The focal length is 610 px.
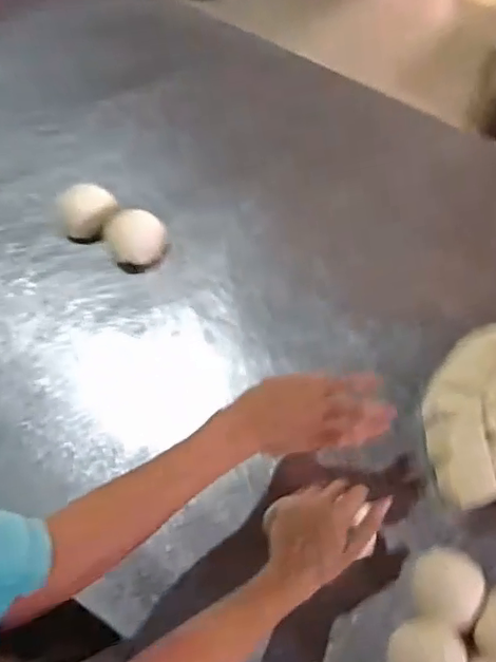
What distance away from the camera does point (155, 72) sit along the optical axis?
1.114 metres

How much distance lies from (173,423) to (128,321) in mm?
158

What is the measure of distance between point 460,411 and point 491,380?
5.4 centimetres

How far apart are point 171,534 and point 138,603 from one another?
7.8cm

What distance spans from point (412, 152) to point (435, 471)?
1.932 feet

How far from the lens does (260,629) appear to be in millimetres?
554

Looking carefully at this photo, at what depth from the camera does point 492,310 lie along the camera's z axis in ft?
2.657

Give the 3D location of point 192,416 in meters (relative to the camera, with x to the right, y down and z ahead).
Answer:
(-0.068, 0.109, 0.763)

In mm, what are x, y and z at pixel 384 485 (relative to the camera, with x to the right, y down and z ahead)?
(161, 182, 694)

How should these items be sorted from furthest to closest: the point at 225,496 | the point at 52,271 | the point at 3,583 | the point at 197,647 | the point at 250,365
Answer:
the point at 52,271 > the point at 250,365 > the point at 225,496 > the point at 197,647 > the point at 3,583

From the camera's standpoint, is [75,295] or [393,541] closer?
[393,541]

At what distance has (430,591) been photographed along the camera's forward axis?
1.895 ft

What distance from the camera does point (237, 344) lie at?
2.640ft

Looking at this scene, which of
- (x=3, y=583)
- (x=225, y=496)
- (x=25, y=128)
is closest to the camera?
(x=3, y=583)

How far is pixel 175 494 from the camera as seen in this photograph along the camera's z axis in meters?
0.556

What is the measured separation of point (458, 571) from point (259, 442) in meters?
0.240

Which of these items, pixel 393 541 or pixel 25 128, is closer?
pixel 393 541

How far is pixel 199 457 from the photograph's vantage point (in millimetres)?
572

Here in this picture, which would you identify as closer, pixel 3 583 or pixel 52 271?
pixel 3 583

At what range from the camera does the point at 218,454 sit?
57.9cm

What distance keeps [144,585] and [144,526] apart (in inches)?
5.65

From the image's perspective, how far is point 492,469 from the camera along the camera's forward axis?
644 millimetres

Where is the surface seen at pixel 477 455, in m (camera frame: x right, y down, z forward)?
(0.256, 0.140, 0.653)
